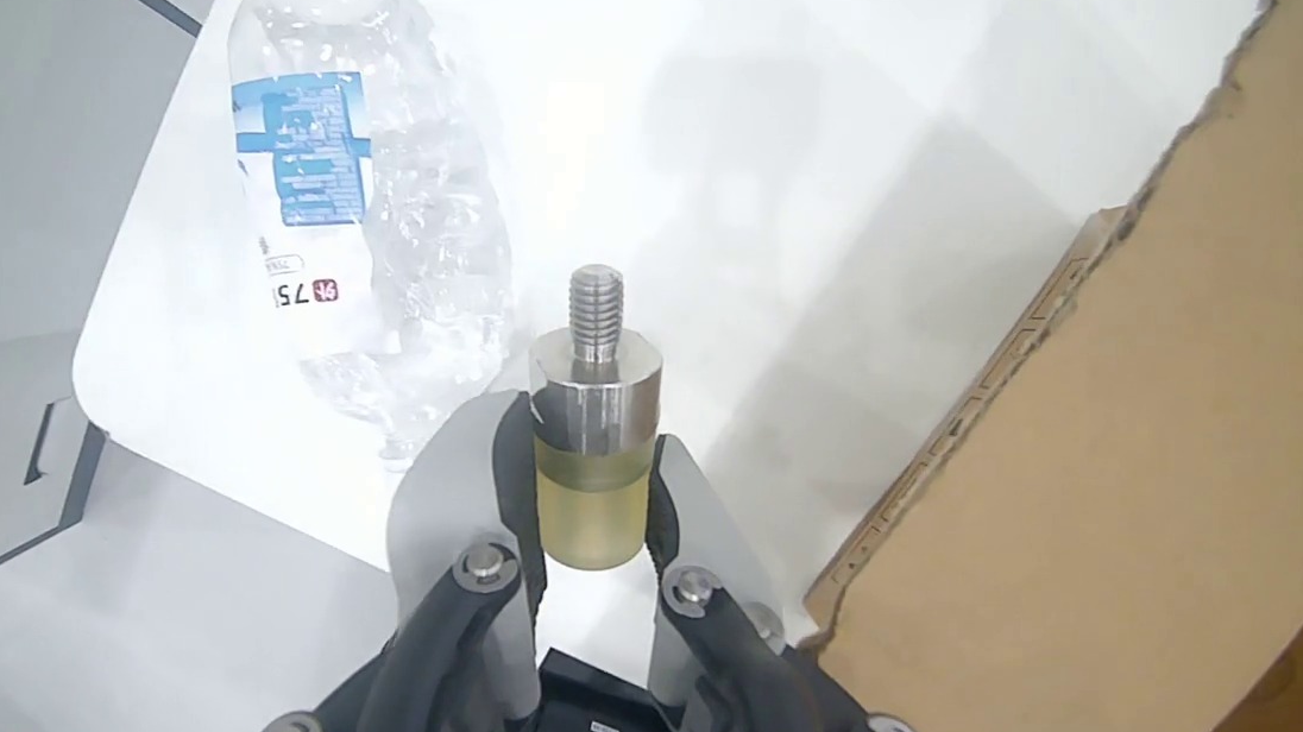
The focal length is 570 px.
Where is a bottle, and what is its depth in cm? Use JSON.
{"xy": [364, 171], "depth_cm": 18.4}
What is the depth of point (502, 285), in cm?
23.0
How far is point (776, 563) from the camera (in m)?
0.290
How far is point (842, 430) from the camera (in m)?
0.274
